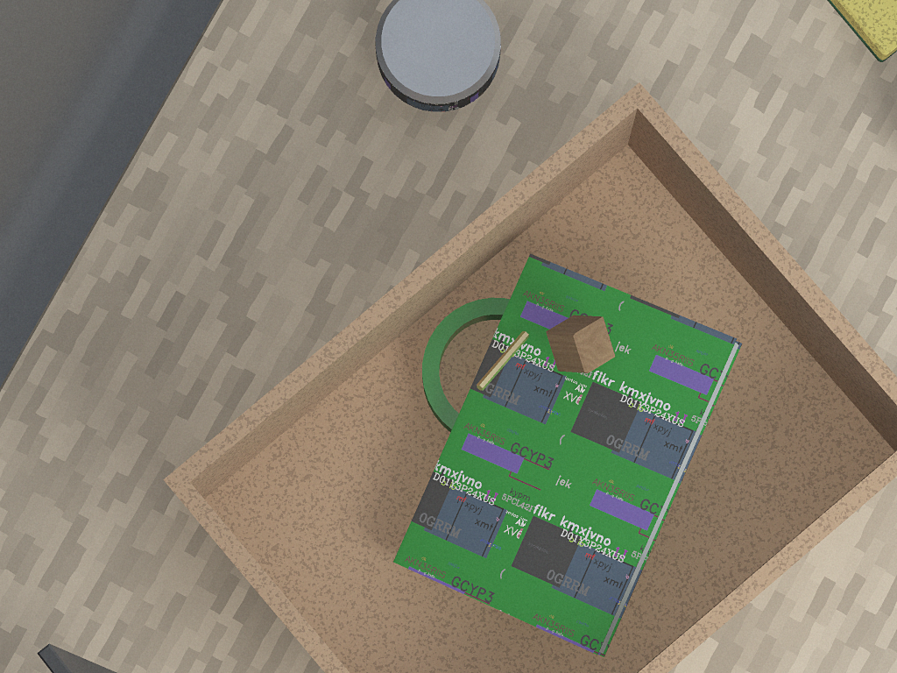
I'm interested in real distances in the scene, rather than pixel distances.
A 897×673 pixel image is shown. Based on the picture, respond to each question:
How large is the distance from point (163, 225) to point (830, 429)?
1.552 ft

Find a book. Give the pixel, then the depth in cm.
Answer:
[568,459], 213.9 cm

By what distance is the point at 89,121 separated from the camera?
223.2cm

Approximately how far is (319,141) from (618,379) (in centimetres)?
27.5

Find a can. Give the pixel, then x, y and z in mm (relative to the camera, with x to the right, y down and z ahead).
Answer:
[438, 52], at (-7, -192, 2211)

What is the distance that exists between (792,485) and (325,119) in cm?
40.4

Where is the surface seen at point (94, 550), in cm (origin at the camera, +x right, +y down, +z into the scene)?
(-23.8, 14.4, 219.8)

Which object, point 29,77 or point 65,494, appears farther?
point 65,494

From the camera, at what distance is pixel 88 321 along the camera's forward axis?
2220mm

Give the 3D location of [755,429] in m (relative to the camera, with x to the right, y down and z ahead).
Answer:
(0.207, 0.063, 2.206)

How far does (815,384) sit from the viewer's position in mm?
2211

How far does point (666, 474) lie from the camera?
211.8 centimetres

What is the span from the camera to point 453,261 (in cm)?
210.4

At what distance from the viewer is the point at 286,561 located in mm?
2194

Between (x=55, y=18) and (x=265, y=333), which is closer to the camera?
(x=55, y=18)

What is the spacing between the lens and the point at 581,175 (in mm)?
2197

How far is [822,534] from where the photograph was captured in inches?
81.84

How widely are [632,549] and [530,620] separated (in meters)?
0.08

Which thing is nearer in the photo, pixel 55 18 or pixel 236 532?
pixel 55 18
